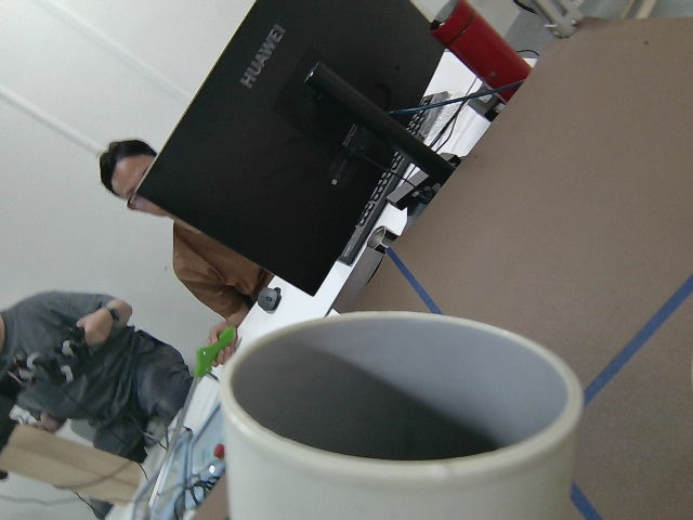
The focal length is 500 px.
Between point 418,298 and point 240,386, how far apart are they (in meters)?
0.52

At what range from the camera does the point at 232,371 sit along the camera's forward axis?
123 millimetres

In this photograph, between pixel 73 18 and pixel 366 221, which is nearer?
pixel 366 221

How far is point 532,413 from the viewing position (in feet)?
0.44

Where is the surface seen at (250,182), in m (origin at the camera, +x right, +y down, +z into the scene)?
(-0.146, -0.114, 0.751)

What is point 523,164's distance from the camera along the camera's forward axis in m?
0.60

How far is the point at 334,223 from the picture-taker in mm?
821

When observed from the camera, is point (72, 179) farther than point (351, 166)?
Yes

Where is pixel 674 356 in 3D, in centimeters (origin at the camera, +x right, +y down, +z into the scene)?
(22.7, 6.9, 34.7)

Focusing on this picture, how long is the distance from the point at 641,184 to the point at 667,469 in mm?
244

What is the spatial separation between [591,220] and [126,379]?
1.79 meters

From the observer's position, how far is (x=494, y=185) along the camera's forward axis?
24.61 inches

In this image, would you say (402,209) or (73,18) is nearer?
(402,209)

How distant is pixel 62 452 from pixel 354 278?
1.18 m

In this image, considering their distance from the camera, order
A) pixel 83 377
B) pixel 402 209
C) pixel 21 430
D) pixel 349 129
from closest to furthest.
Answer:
pixel 349 129 → pixel 402 209 → pixel 21 430 → pixel 83 377

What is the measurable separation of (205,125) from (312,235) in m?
0.23

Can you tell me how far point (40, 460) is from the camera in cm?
144.4

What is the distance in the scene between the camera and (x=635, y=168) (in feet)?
1.50

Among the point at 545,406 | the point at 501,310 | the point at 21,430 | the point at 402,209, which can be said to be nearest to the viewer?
the point at 545,406

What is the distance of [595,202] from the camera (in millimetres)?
478

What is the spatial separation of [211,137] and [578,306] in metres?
0.53

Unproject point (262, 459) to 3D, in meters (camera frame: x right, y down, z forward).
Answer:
(-0.016, 0.038, 0.094)

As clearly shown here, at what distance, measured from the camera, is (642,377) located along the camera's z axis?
35.8 centimetres
